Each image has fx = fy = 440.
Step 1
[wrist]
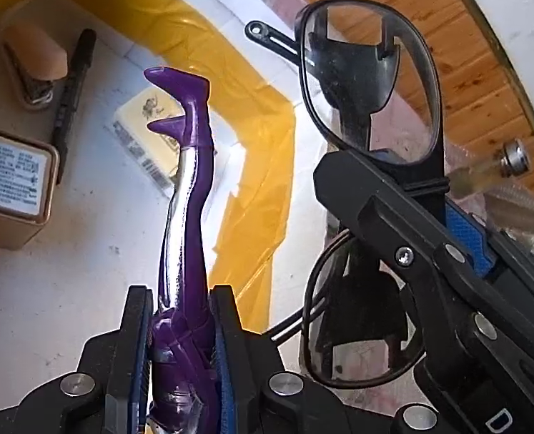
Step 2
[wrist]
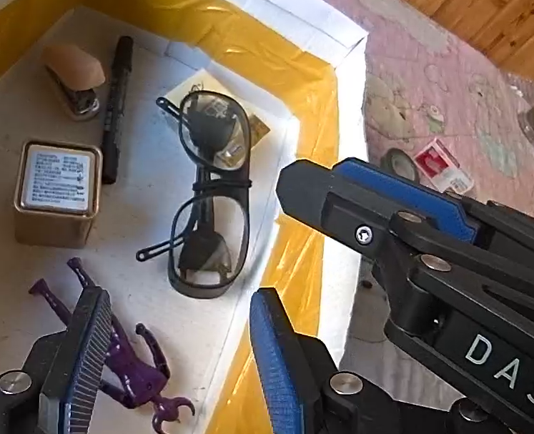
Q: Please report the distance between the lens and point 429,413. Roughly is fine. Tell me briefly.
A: Depth: 8 cm.
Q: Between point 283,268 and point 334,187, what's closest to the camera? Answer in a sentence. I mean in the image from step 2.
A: I'd say point 334,187.
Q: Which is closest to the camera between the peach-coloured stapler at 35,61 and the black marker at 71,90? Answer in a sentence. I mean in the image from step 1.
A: It looks like the peach-coloured stapler is nearer.
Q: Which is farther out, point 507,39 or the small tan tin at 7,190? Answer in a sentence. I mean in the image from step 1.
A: Point 507,39, it's more distant.
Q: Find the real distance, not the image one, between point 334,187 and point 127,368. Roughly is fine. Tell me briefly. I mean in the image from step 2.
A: Straight line: 17 cm.
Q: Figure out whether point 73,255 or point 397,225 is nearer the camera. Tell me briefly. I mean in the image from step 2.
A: Point 397,225, it seems.
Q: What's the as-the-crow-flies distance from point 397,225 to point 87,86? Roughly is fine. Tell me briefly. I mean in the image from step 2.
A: About 24 cm apart.
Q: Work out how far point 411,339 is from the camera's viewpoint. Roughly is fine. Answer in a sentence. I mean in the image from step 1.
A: The camera is 15 cm from point 411,339.
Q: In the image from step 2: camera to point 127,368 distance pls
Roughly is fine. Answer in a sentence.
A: It's about 23 cm away.
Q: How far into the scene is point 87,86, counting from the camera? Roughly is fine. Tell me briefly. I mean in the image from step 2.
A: 27 cm, roughly.
